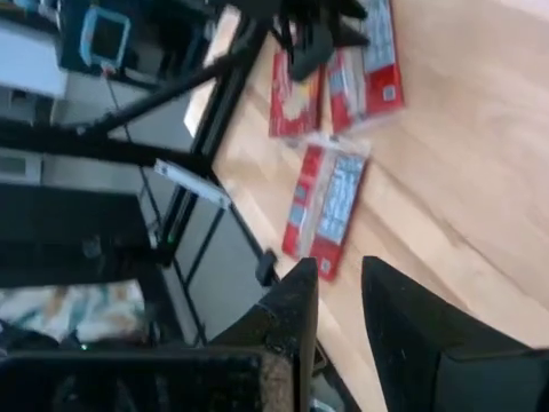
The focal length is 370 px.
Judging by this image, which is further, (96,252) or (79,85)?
(79,85)

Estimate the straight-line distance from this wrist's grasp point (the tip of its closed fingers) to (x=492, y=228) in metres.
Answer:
0.272

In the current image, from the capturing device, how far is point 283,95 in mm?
552

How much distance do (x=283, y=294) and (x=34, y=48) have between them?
5.159 metres

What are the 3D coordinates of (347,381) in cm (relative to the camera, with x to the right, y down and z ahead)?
(8.8, 21.1, 43.8)

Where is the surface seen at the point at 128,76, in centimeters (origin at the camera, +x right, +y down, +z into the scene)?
(-101.7, -91.2, 268.4)

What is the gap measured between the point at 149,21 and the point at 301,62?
104.07 inches

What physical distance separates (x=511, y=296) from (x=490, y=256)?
0.122 ft

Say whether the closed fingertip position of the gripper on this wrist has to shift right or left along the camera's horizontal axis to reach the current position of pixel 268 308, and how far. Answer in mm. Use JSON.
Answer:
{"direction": "left", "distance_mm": 20}

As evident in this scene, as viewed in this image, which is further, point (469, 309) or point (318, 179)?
point (318, 179)

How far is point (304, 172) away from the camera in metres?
0.502

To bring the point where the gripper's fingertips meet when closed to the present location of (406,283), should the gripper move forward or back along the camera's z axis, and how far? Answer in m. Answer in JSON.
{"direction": "back", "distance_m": 0.024}

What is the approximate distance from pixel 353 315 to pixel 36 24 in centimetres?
482.9

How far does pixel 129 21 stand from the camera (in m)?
2.384

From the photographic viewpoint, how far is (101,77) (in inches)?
99.75

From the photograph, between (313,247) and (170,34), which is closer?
(313,247)

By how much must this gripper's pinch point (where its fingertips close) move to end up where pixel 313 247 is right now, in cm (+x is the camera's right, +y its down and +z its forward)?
(3.4, 3.5, 37.1)

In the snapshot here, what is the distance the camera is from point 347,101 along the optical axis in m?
0.449

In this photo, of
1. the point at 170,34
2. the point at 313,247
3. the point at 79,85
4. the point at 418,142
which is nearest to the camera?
the point at 418,142

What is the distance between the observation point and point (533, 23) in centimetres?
29.9

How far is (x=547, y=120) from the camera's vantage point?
28.7cm

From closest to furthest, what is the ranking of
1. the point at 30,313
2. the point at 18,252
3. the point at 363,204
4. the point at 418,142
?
the point at 418,142 → the point at 363,204 → the point at 18,252 → the point at 30,313

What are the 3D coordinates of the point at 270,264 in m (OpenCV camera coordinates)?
(-0.005, 0.089, 0.564)

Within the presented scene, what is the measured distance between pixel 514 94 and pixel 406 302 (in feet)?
1.048

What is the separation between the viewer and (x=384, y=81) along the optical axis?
16.06 inches

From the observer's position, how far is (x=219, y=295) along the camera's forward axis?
235.8cm

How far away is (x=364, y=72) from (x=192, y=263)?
7.893 ft
